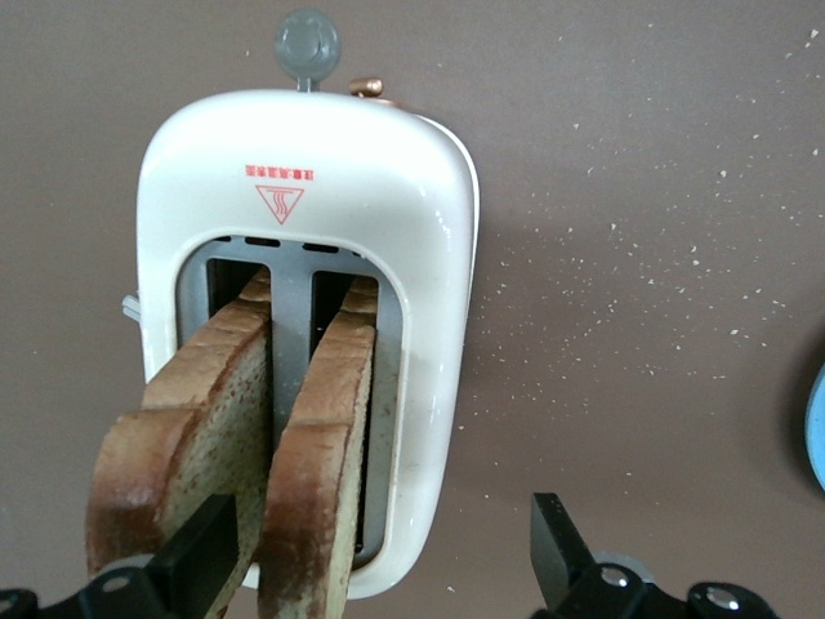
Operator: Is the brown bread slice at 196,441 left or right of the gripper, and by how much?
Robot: left 5.6 centimetres
